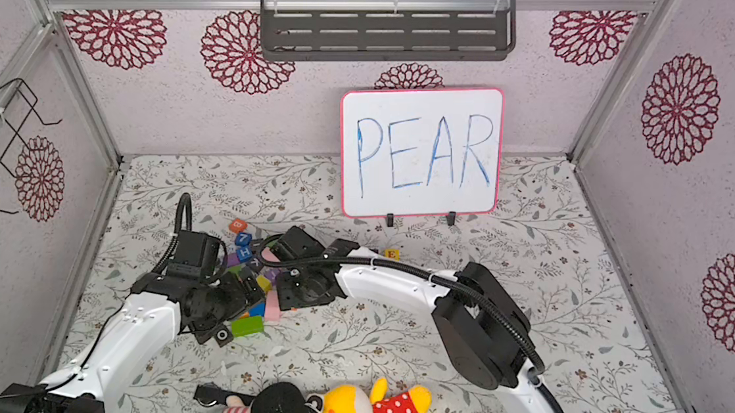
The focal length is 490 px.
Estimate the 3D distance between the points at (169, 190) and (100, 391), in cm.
77.0
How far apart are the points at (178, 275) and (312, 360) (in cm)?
34.1
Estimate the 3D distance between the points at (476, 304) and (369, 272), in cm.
14.4
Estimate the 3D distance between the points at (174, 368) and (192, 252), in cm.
31.9
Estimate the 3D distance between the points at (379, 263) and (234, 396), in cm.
38.2
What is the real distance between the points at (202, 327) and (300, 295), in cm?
17.0
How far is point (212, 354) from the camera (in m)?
0.914
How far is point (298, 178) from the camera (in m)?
1.201
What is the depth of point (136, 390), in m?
0.870
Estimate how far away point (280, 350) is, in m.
0.916
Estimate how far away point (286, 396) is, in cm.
79.5
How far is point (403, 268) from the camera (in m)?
0.636
